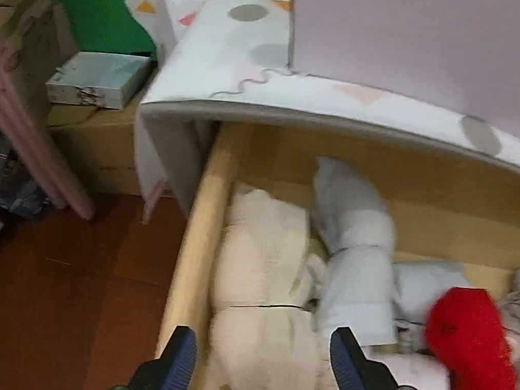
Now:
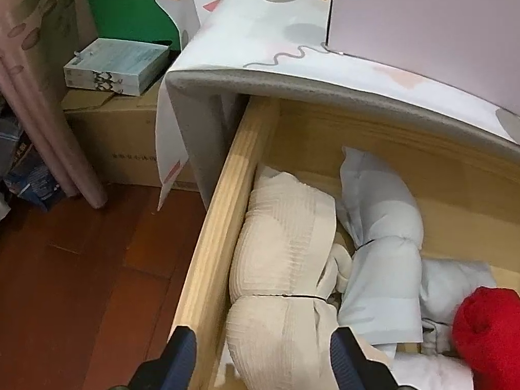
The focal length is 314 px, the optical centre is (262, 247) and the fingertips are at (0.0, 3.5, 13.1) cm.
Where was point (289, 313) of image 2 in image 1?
[266, 322]
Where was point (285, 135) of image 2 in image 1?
[261, 146]
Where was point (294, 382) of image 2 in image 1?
[274, 385]
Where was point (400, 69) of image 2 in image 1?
[362, 85]
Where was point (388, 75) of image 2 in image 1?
[348, 94]
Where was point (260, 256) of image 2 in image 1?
[237, 270]
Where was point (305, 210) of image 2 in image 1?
[277, 226]
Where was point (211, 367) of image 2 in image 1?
[199, 373]
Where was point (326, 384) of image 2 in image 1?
[303, 385]
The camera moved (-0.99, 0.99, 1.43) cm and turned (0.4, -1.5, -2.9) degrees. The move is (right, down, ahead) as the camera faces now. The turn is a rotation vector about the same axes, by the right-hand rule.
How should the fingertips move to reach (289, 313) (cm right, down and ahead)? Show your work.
In image 1: (266, 322)
Lens distortion: small
With the camera's turn undone = (266, 322) rotated by (-0.4, 1.5, 2.9) degrees = (270, 325)
Shift in x = 270 - 289 = -19 px
Pixels from centre = 270 - 262 = 8 px
Depth = (focal length × move right - pixels from centre × move ahead) / shift = (314 × (-0.99) - 8 × 1.43) / (-19) = (-310.86 - 11.44) / (-19) = -322.3 / (-19) = 17.0 cm
Right of the camera = (x - centre x) × depth / focal length = (289 - 262) × 17.0 / 314 = 1.5 cm
Down from the camera = (y - centre y) × depth / focal length = (313 - 247) × 17.0 / 314 = 3.6 cm
From the fingertips = (right, down, depth) - fingertips = (1.5, 3.6, 17.0) - (0.0, 3.5, 13.1) = (1.5, 0.1, 3.9) cm
Between the fingers? no
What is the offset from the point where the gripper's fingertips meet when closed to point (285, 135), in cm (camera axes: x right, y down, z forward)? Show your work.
In image 1: (261, 146)
Lens distortion: too large to triangulate
Estimated depth ≈ 28.9 cm
Right of the camera ≈ 2.2 cm
Down from the camera ≈ -10.8 cm
From the fingertips = (right, down, depth) - fingertips = (2.2, -10.8, 28.9) - (0.0, 3.5, 13.1) = (2.2, -14.3, 15.8) cm
Between the fingers? no
